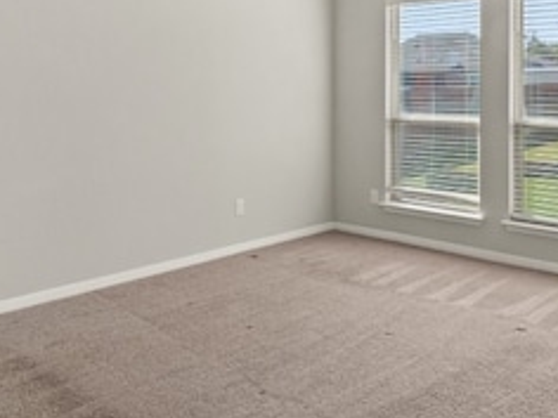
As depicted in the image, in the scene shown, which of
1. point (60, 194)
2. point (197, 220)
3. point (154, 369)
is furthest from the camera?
point (197, 220)

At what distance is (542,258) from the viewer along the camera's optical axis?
4981 mm

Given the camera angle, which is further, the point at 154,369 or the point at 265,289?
the point at 265,289

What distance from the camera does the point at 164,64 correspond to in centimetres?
477

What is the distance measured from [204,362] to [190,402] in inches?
16.4

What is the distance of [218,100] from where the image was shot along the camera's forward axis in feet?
17.0

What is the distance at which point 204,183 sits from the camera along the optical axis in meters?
5.19

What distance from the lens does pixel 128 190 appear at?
4.72 metres

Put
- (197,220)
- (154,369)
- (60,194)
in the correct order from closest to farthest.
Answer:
(154,369) < (60,194) < (197,220)

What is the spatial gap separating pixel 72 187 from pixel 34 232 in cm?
36

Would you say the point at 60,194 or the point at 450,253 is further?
the point at 450,253

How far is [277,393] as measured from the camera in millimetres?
3122

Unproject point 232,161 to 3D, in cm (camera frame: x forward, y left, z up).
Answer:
(537, 37, 40)

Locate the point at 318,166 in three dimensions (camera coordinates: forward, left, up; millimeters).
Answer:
(6146, -369, 419)

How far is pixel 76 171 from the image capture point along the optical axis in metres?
4.42

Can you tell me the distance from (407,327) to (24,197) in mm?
2441

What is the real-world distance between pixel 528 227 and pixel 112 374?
3196 millimetres

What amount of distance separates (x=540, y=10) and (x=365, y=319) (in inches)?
104

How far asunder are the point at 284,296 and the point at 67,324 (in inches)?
52.3

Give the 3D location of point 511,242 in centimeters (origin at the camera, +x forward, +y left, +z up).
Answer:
(513, -180, -23)

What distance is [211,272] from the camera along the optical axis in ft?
16.4

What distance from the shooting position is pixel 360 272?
495cm

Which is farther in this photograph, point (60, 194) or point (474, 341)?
point (60, 194)
